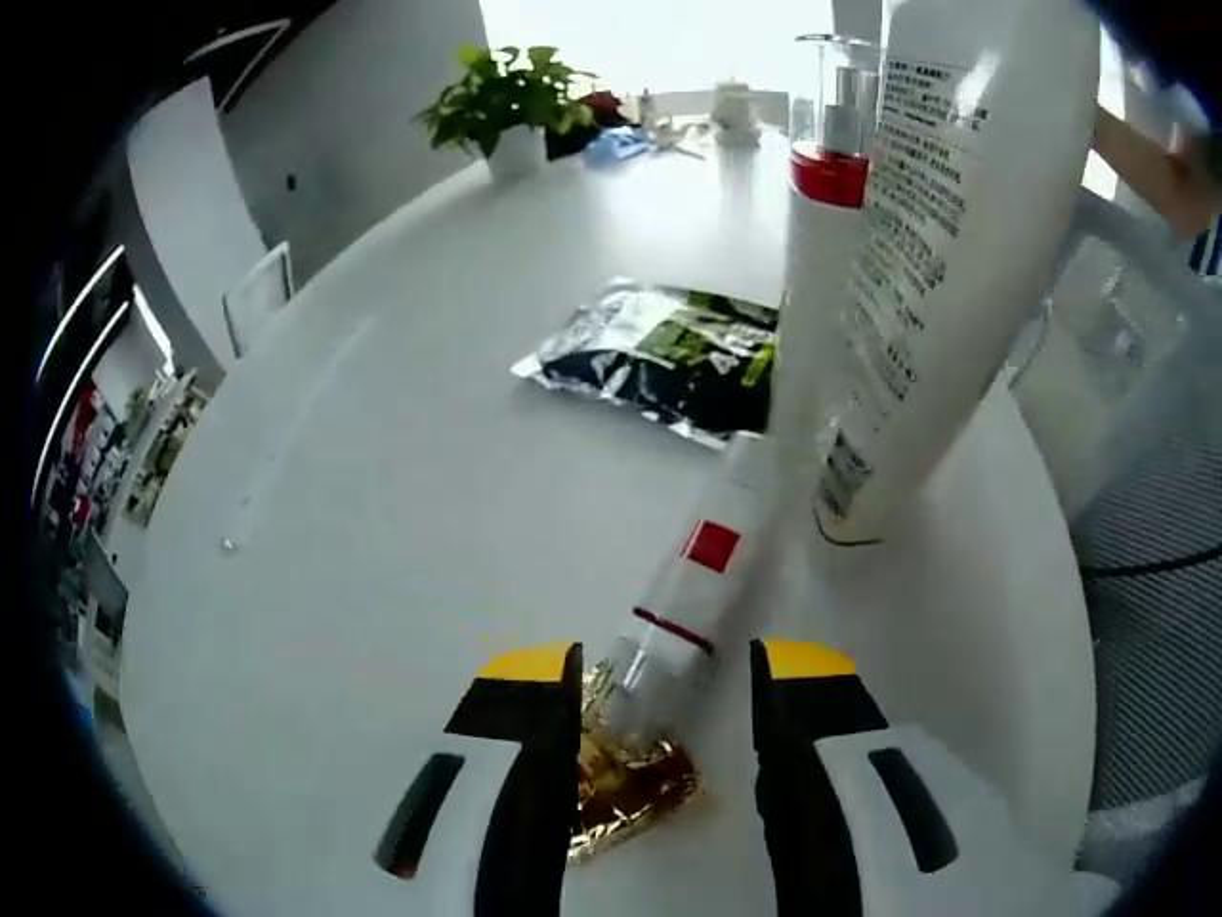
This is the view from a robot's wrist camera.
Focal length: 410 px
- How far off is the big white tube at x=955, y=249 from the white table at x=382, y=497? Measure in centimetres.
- 26.0 cm
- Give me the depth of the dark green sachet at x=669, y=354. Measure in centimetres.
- 22.1 cm from the camera.
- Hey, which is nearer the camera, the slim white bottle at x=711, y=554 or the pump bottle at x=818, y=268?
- It's the pump bottle.
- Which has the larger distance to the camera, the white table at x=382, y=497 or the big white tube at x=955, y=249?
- The white table, I'd say.
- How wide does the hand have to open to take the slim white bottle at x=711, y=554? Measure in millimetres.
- About 28 mm across.
